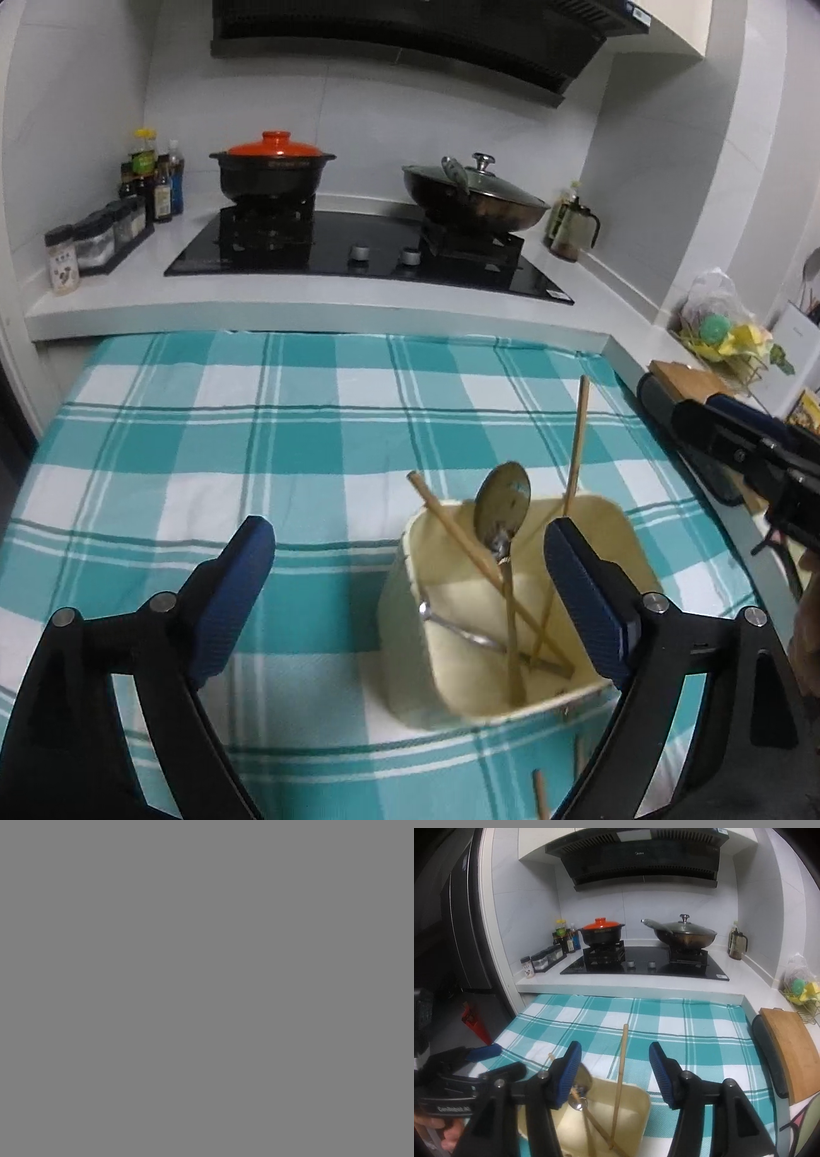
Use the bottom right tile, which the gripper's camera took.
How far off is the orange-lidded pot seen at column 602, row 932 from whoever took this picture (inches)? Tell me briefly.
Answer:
Close to 26.9 inches.
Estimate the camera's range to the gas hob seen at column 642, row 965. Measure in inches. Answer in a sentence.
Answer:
I'd estimate 26.5 inches.
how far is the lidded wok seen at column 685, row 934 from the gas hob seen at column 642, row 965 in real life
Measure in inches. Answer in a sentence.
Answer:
The distance is about 9.3 inches.
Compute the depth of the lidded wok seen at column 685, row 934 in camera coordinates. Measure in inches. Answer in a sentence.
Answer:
It's about 20.9 inches away.
